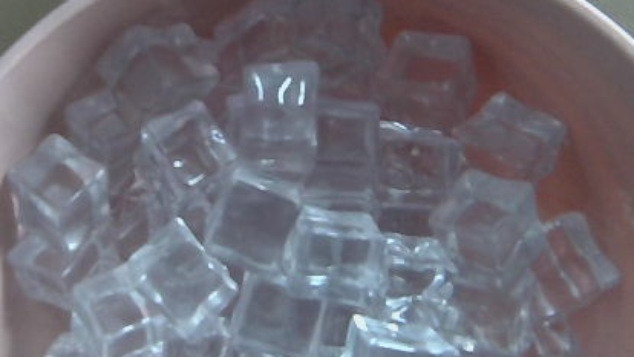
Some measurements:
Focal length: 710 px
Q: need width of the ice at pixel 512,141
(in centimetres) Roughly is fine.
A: 3
